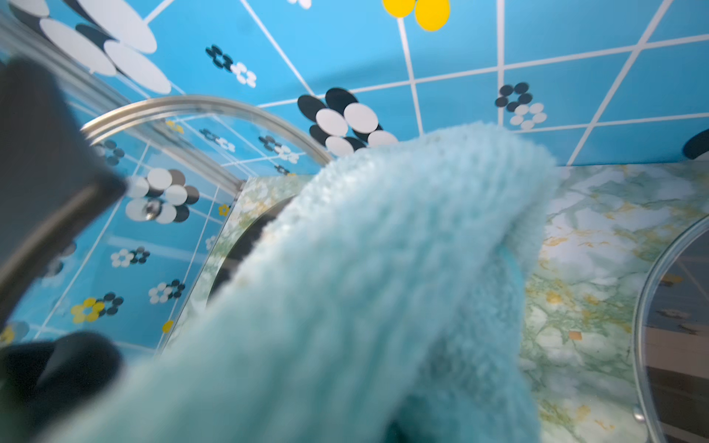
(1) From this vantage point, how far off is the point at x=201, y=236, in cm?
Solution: 67.1 cm
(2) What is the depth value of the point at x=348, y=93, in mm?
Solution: 356 mm
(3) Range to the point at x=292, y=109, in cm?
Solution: 41.3 cm
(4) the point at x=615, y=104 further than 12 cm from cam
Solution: yes
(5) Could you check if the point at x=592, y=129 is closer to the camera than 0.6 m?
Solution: yes
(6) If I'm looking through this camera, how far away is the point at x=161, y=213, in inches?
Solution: 23.4 in
